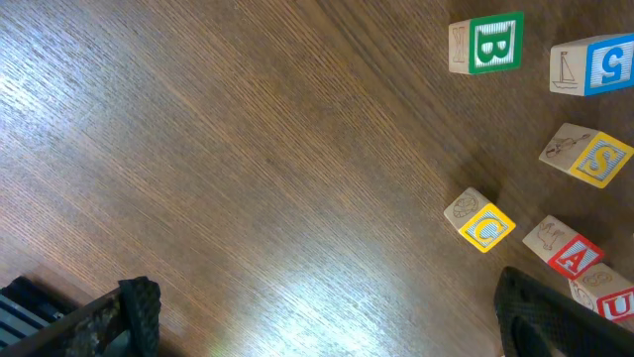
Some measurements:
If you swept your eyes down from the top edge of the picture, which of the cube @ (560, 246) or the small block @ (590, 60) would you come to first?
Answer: the small block
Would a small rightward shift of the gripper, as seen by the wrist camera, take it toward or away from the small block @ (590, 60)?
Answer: toward
